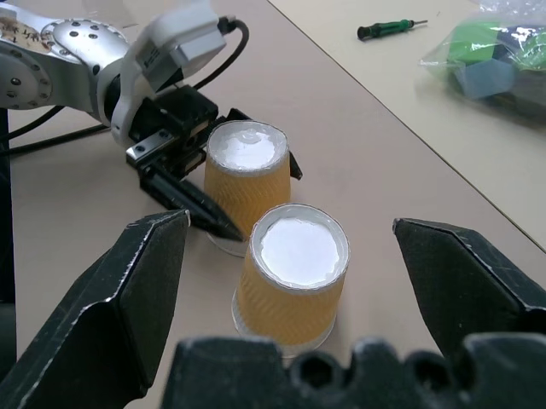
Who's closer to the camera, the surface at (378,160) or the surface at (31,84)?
the surface at (31,84)
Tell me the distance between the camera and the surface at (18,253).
24.7 centimetres
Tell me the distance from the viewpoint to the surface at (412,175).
33.4 centimetres
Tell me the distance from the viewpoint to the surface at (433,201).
31.2 centimetres
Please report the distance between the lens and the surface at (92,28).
26.1 centimetres
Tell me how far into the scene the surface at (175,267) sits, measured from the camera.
9.0 centimetres
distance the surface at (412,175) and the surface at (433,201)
3.6 centimetres
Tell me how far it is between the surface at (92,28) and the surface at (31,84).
6.4 centimetres
